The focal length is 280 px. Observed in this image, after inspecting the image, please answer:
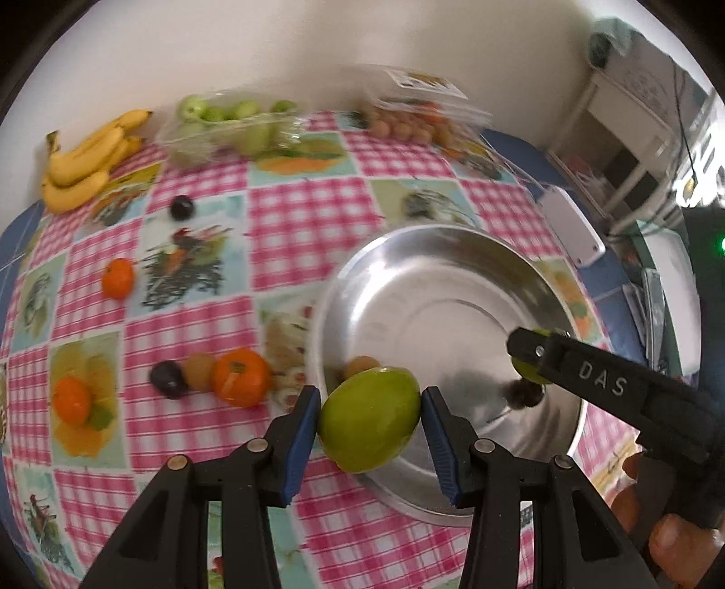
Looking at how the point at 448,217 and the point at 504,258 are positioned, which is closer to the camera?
the point at 504,258

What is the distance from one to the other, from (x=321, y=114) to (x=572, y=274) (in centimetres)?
42.7

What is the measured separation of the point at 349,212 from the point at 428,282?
0.10 metres

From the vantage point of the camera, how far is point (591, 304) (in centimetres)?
27.2

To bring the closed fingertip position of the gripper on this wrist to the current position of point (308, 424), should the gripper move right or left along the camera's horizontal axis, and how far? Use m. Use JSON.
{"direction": "left", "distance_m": 0.021}

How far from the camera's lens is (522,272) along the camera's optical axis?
232 mm

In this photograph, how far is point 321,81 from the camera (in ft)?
1.00

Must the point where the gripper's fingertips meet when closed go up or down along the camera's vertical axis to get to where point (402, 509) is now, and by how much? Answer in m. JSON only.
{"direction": "down", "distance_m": 0.073}

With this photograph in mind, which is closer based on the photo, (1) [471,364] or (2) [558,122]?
(1) [471,364]

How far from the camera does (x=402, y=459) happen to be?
0.561ft

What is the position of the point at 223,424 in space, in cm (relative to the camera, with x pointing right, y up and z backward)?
(-9.8, -7.2, -16.1)

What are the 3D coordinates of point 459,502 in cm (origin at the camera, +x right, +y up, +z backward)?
(2.5, -5.1, -6.1)

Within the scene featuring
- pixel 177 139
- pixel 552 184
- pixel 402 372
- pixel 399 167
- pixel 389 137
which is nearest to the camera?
pixel 402 372

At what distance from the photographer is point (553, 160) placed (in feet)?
1.54

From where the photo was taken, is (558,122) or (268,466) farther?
(558,122)

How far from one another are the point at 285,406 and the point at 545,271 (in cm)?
30.4

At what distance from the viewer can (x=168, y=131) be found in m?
0.21

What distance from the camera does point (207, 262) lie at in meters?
0.21

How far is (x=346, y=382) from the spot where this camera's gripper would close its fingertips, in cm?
2.0

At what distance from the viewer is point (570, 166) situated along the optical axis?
443mm

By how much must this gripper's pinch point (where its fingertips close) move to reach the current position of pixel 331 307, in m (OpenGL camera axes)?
(-0.023, 0.042, -0.048)

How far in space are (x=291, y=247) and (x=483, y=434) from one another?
0.22 metres

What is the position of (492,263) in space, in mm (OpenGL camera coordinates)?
(118, 51, -240)

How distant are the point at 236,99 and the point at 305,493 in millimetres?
456

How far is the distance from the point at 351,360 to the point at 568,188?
555 mm

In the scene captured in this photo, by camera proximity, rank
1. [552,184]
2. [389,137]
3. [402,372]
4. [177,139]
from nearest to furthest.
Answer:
[402,372] → [177,139] → [389,137] → [552,184]

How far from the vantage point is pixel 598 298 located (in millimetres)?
282
